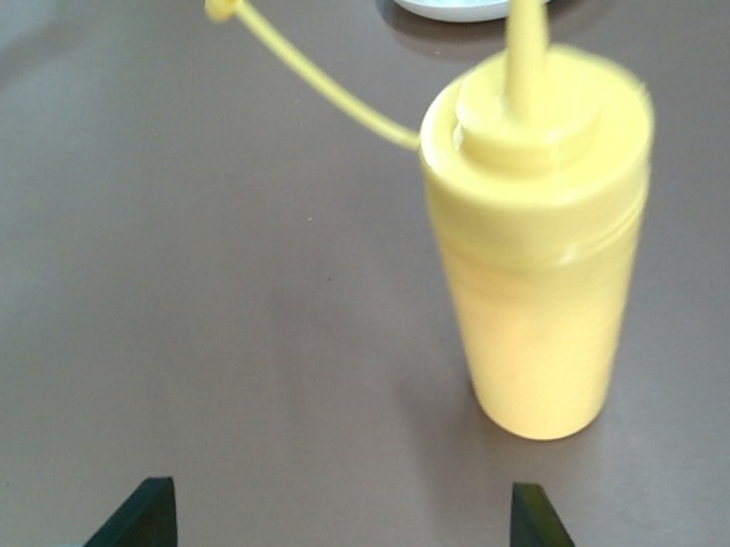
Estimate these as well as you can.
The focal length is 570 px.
The yellow mustard bottle @ (535,148) is on the left or the right of the end effector?
Right, as far as I can tell.
i need the depth for the yellow mustard bottle @ (535,148)
No need to be exact.
Its depth is about 13 centimetres.
How far is the yellow mustard bottle @ (535,148) from the tool's pointing line, up or down, in the wrist camera image? No need to be exact.
That's 10 centimetres up, gripper frame.
